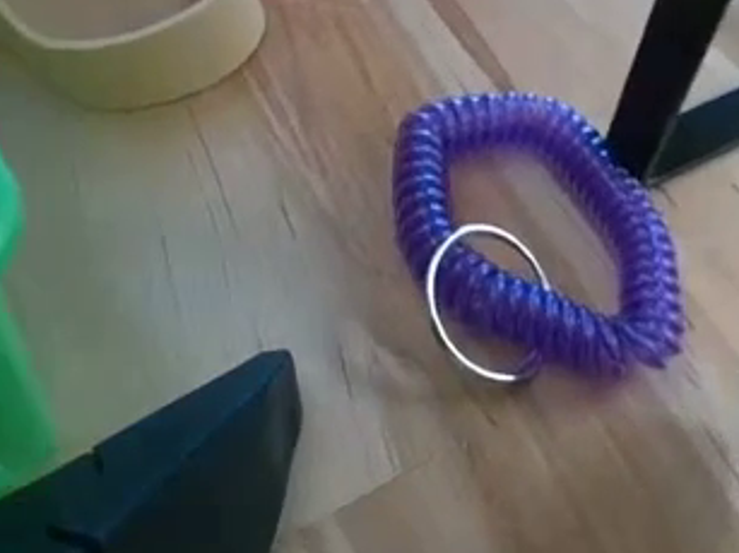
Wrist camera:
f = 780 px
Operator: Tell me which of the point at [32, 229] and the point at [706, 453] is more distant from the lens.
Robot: point at [32, 229]
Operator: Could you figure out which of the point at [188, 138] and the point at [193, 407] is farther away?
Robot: point at [188, 138]
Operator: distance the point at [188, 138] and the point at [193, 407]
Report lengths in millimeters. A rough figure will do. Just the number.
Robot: 65
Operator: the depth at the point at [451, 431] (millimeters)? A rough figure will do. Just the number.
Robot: 111
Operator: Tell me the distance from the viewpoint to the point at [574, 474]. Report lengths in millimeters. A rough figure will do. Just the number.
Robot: 107
